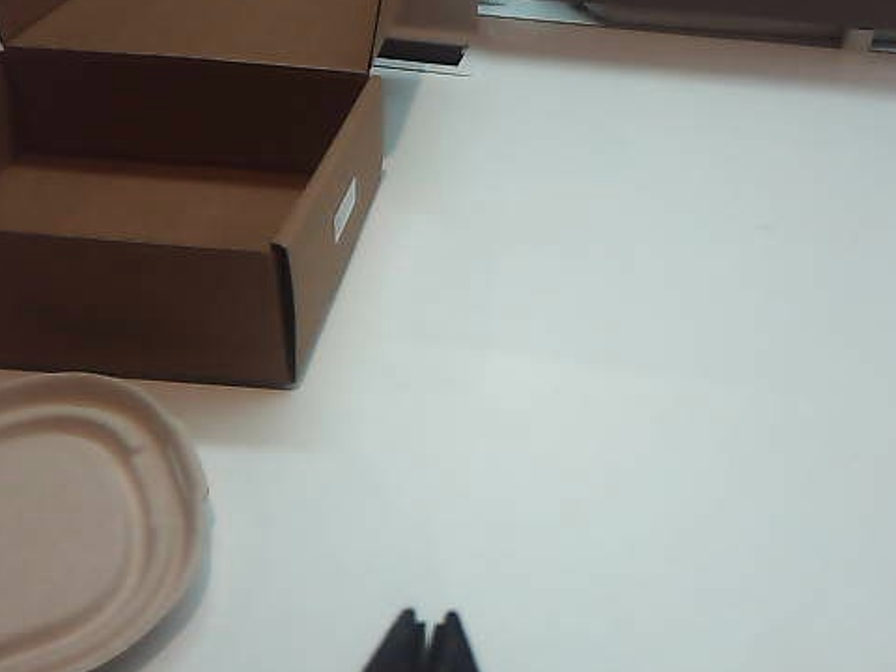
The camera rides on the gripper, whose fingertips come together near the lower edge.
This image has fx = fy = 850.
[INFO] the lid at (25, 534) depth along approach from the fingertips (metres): 0.123
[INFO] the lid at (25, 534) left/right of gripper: left
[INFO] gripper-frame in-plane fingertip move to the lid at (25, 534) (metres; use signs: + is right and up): -0.143, -0.112
